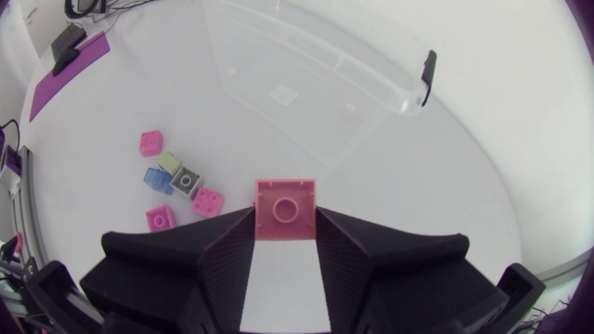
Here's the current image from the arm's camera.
Operator: What depth would a depth sensor at the camera report for the red duplo brick @ (284, 209)?
Robot: Roughly 0.100 meters.
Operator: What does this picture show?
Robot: A black gripper holds a pinkish-red toy brick above a white table, with several small colorful bricks and a clear plastic container nearby.
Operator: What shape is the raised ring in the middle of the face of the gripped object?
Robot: It is circular.
